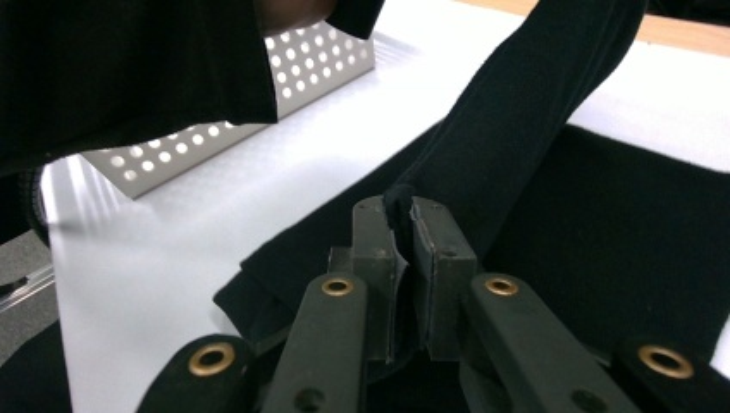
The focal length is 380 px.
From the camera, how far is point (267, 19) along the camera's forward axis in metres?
0.14

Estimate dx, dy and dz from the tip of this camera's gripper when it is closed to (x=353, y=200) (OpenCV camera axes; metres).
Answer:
(-0.016, -0.010, 0.131)

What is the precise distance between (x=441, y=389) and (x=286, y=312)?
8.7cm

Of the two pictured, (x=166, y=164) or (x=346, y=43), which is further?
(x=346, y=43)

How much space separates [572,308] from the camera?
7.02 inches

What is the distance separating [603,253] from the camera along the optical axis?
0.20 m

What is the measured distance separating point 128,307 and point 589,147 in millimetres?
322

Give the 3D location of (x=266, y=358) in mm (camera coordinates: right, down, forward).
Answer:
(-17, 26, 63)

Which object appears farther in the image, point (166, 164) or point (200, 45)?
point (166, 164)

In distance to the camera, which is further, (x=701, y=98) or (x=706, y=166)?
(x=701, y=98)

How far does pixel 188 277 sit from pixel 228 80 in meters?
0.16

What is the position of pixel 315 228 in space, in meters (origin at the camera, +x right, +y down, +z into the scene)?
(-0.029, 0.014, 0.229)

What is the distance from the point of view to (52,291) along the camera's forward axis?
1.16 m

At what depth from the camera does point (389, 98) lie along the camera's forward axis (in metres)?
0.35

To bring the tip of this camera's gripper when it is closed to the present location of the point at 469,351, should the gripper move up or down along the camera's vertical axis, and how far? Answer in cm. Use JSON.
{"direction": "down", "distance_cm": 2.2}

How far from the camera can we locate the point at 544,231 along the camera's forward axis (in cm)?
21.2

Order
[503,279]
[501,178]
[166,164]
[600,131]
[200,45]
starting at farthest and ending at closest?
[166,164] → [600,131] → [501,178] → [200,45] → [503,279]

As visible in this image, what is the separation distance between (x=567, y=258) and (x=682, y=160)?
0.11 m

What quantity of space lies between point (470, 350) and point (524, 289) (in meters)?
0.01

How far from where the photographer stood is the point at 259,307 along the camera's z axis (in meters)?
0.20

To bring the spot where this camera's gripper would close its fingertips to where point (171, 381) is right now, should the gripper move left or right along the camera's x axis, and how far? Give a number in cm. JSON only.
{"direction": "left", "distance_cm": 3.5}

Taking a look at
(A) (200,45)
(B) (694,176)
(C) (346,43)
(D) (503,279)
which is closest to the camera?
(D) (503,279)

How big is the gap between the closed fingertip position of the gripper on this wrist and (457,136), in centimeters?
8.0

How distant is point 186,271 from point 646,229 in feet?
0.91

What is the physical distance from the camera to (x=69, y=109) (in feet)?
0.38

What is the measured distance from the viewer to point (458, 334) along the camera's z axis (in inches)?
3.05

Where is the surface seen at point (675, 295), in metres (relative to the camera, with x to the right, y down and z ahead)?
(0.148, 0.042, 0.176)
